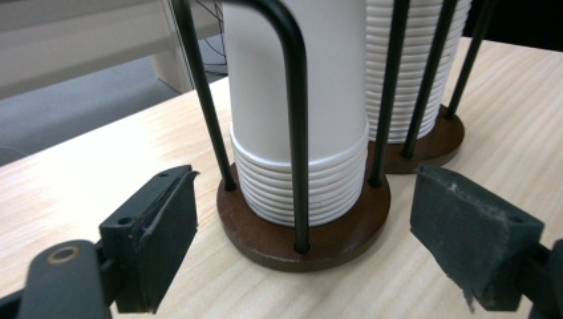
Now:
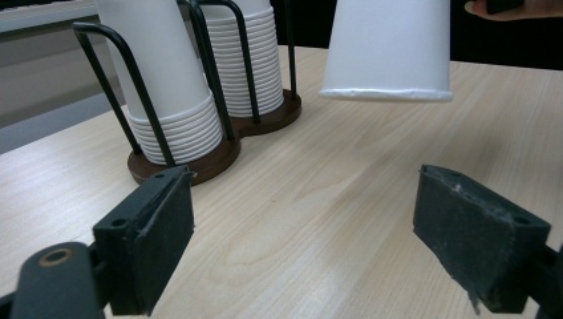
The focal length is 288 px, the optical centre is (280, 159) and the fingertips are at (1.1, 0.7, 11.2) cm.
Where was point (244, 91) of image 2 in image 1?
[404, 106]
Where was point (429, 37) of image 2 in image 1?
out of view
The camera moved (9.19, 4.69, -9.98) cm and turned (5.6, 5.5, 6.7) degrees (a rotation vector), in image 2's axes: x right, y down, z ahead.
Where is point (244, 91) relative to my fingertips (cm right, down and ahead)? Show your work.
Same point in image 1: (404, 106)
Lens distortion: small
With the camera's turn undone = (404, 106) rotated by (-5.6, -5.5, -6.7) degrees = (366, 124)
Shift in x = 366 - 244 = 122 px
Pixels from centre = 366 - 280 = 86 px
Depth = (focal length · move right - pixels from centre · move ahead) / shift = (288 · 9.19 - 86 · (-9.98)) / 122 = (2646.72 - (-858.28)) / 122 = 3505 / 122 = 28.7 cm
Right of the camera = (x - centre x) · depth / focal length = (244 - 280) · 28.7 / 288 = -3.6 cm
Down from the camera = (y - centre y) · depth / focal length = (91 - 159) · 28.7 / 288 = -6.8 cm
Offset = (right, down, depth) - fingertips = (-3.6, -6.8, 28.7) - (1.1, 0.7, 11.2) = (-4.7, -7.5, 17.5) cm
Between the fingers? no
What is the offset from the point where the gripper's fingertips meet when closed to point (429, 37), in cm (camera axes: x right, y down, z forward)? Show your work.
Same point in image 1: out of view, so can't triangulate
Depth ≈ 14.4 cm
Right of the camera = (x - centre x) · depth / focal length = (429 - 280) · 14.4 / 288 = 7.4 cm
Down from the camera = (y - centre y) · depth / focal length = (37 - 159) · 14.4 / 288 = -6.1 cm
Offset = (right, down, depth) - fingertips = (7.4, -6.1, 14.4) - (1.1, 0.7, 11.2) = (6.3, -6.8, 3.2) cm
Between the fingers? no
